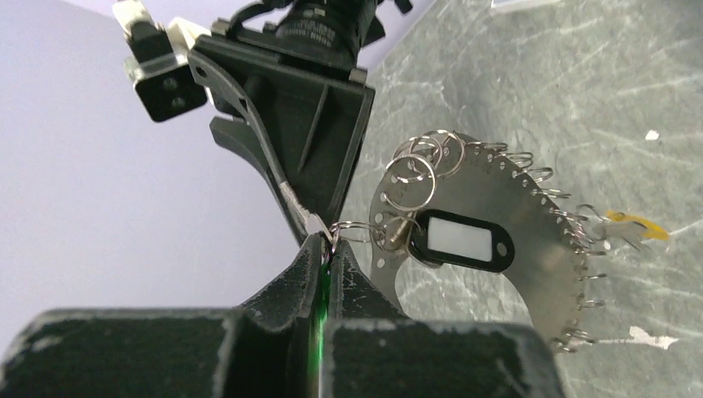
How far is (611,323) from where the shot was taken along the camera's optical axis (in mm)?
332

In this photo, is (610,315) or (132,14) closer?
(132,14)

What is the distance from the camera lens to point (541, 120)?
1.437 ft

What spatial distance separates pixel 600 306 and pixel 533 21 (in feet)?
1.165

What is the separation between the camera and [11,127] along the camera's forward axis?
621 mm

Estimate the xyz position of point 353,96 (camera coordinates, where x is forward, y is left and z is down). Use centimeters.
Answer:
(19.3, -0.1, -5.3)

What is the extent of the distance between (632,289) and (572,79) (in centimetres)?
23.1

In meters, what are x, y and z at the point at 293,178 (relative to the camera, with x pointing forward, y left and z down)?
(0.182, 0.029, -0.010)

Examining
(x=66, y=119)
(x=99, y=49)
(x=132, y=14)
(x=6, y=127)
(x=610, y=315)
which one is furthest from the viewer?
(x=99, y=49)

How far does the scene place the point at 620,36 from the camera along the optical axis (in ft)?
1.230

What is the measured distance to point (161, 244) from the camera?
2.233ft

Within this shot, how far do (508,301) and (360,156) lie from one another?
1.576ft

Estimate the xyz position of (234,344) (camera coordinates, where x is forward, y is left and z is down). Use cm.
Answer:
(3.4, 1.1, 1.3)

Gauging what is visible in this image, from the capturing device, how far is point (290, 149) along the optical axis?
0.188 meters

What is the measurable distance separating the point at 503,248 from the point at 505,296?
303mm

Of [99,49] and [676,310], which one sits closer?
[676,310]

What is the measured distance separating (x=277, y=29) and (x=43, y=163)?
640 millimetres

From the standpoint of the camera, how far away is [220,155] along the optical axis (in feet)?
2.630

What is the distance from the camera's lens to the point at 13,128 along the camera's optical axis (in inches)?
24.47

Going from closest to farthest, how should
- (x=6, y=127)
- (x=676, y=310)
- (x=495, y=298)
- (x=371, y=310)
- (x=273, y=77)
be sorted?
(x=371, y=310), (x=273, y=77), (x=676, y=310), (x=495, y=298), (x=6, y=127)

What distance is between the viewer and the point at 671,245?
0.304m

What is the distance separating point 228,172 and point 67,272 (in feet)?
1.109

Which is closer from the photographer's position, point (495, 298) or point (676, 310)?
point (676, 310)
